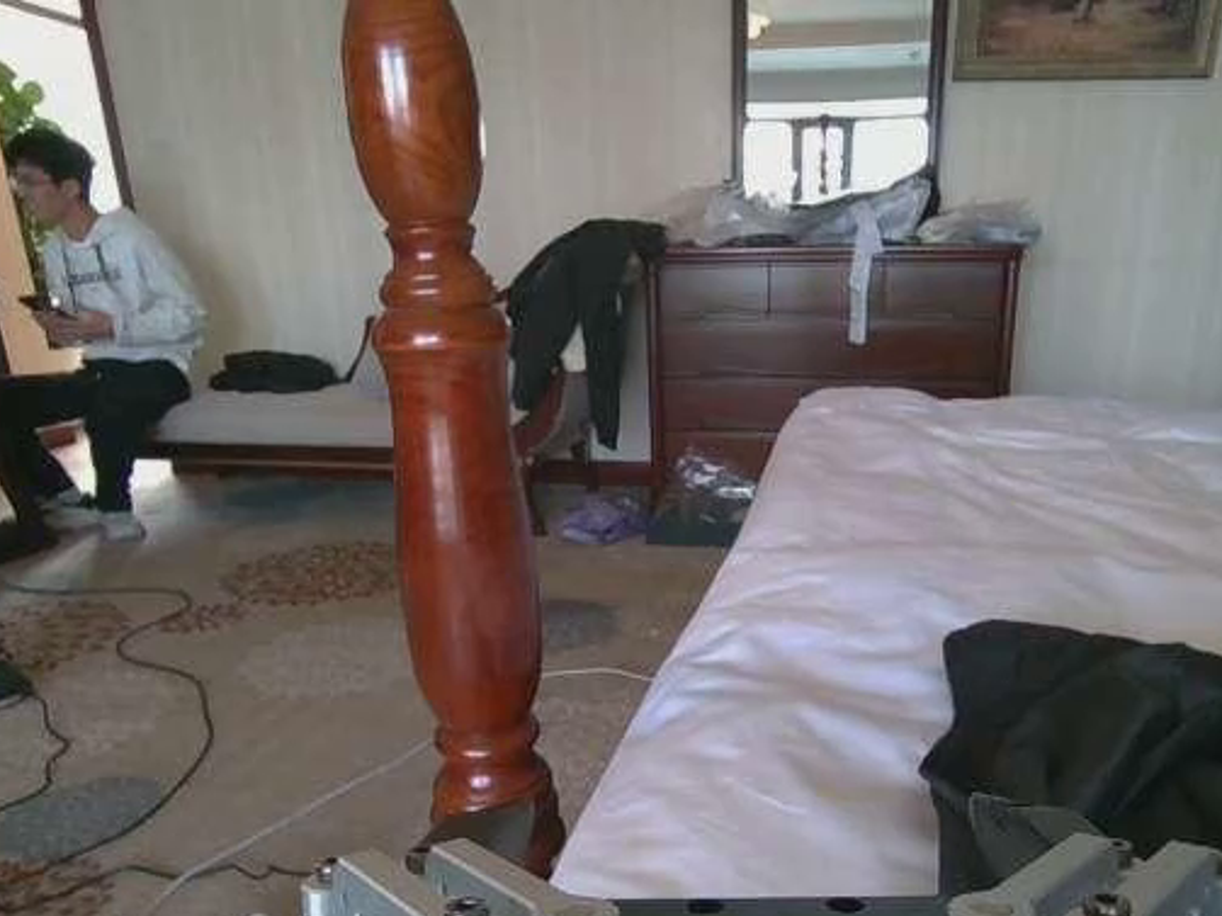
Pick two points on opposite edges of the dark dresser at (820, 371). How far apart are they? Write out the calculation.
Real span ≈ 114.2 cm
Endpoints: (652, 373), (1009, 369)
Span in pixels = √((1009 − 652)² + (373 − 369)²) = 357 px
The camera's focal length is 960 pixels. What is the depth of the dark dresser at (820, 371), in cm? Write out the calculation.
Distance from the camera = focal length × real span ÷ span in pixels = 960 × 114.2 ÷ 357 = 307.1 cm
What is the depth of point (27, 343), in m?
4.10
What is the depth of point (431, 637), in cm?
67.2
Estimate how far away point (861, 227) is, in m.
2.89
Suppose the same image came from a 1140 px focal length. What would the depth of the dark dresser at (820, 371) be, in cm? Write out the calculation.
Distance from the camera = focal length × real span ÷ span in pixels = 1140 × 114.2 ÷ 357 = 364.7 cm
